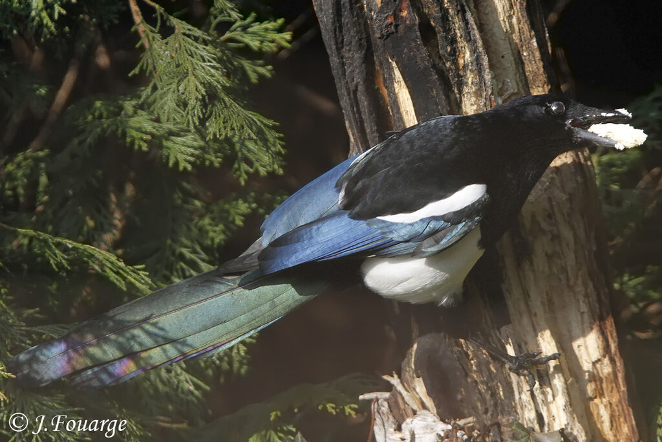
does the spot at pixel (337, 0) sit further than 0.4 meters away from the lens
yep
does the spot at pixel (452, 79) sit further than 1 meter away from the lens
nope
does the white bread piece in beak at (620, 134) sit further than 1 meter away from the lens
nope
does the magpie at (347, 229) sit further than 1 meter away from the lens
nope
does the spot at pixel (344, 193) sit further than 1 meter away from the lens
nope
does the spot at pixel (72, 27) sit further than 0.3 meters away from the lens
yep
